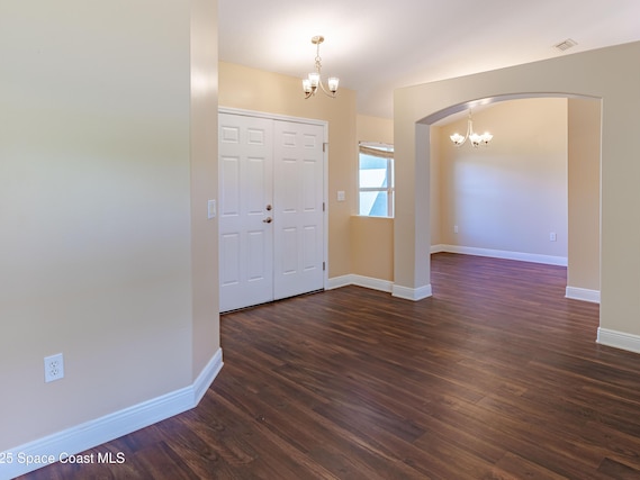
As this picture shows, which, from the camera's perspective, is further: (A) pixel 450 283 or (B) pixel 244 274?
(A) pixel 450 283

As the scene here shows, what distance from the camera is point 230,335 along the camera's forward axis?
3.66 meters

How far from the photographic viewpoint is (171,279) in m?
2.33

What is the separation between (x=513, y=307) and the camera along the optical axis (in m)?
4.43

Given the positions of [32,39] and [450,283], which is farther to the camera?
[450,283]

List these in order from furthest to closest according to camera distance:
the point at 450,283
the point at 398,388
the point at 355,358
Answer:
the point at 450,283
the point at 355,358
the point at 398,388

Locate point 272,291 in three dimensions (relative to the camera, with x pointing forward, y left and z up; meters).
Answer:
(4.74, 0.54, -0.60)

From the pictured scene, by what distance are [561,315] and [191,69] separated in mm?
4048

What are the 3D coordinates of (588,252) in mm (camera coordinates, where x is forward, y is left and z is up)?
(4579, -3077, -142)

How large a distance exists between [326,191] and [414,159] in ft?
3.88

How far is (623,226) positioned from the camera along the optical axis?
3.16 m

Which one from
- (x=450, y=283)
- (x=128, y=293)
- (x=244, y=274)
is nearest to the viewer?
(x=128, y=293)

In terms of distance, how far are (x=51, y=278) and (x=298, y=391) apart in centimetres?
153

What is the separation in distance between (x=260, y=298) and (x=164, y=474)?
2794 mm

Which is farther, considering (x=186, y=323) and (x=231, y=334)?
(x=231, y=334)

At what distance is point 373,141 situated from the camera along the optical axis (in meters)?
7.40

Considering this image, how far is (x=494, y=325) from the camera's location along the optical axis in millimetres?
3843

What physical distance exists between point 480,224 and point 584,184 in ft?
11.3

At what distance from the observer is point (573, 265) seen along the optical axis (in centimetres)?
469

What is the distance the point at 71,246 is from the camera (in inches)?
78.1

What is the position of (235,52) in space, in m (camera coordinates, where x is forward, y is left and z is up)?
(4.08, 0.84, 1.87)

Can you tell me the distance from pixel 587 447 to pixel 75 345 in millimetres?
2553

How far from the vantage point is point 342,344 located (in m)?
3.41
